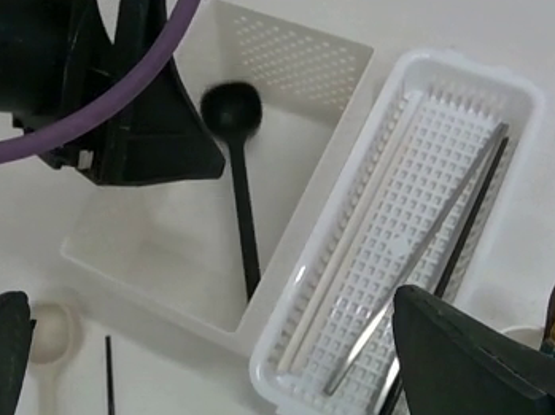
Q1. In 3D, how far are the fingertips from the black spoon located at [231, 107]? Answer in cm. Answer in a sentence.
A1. The straight-line distance between the gripper tips and the black spoon located at [231, 107] is 32.6 centimetres.

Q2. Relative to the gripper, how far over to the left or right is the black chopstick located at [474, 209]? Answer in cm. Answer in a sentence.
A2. I need to move sideways to line up with the black chopstick located at [474, 209], and the move is 17.4 centimetres right.

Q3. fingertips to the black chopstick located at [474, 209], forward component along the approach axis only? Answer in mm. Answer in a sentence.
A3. Counting only the direction the gripper points, the black chopstick located at [474, 209] is ahead of the jaw tips by 203 millimetres.

